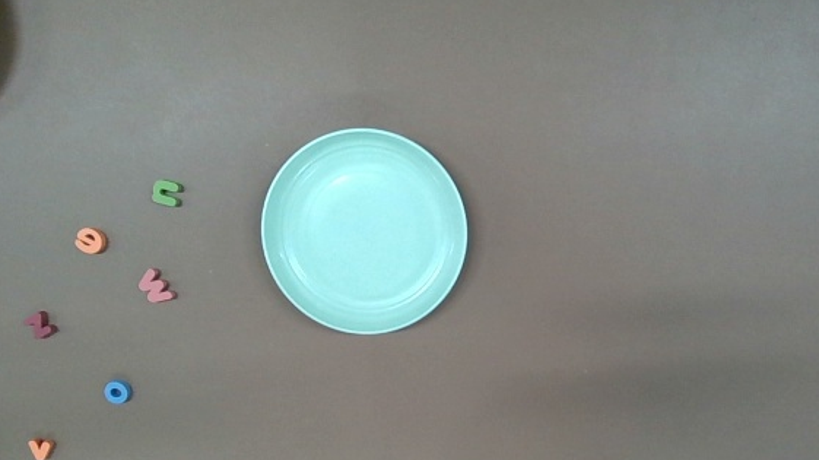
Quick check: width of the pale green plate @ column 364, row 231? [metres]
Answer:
0.201 metres or so.
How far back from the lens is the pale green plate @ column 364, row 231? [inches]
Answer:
That's 22.3 inches.
